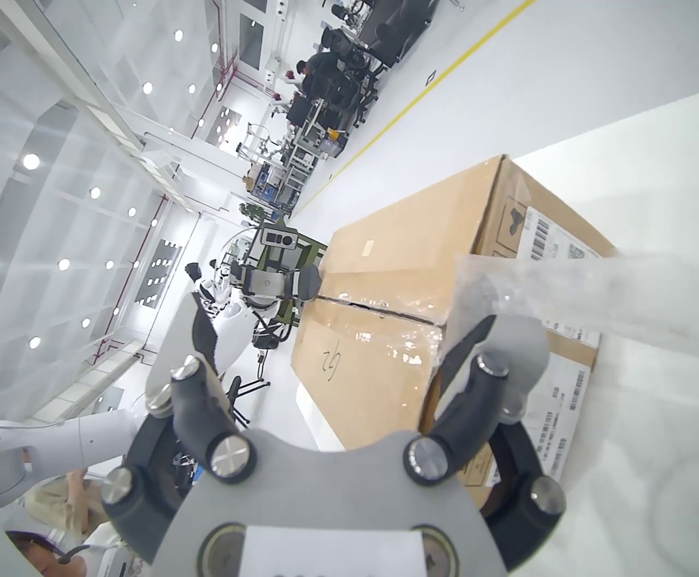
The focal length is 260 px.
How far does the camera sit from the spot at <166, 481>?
Somewhere near 0.2ft.
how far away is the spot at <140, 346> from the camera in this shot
20.4ft or so.
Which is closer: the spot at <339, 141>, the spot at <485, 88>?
Pretty sure it's the spot at <485, 88>.
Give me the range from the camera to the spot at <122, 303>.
The spot at <122, 303> sits about 20.6ft away.
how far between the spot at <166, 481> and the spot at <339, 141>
Approximately 16.7ft.
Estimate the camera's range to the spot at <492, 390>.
The spot at <492, 390> sits about 0.2ft away.
